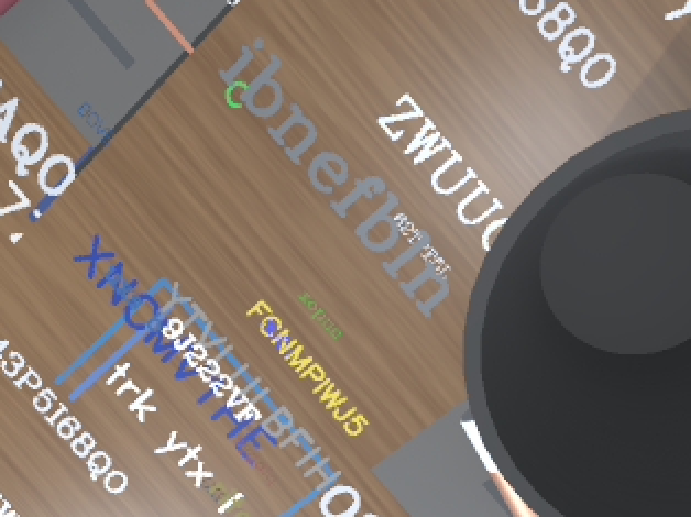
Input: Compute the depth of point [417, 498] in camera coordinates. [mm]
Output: 240 millimeters
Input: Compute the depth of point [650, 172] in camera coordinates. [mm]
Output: 207 millimeters
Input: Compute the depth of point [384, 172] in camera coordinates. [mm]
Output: 227 millimeters
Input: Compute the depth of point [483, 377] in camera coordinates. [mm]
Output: 135 millimeters
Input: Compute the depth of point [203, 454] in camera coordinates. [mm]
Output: 254 millimeters
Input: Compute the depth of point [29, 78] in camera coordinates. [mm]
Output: 246 millimeters
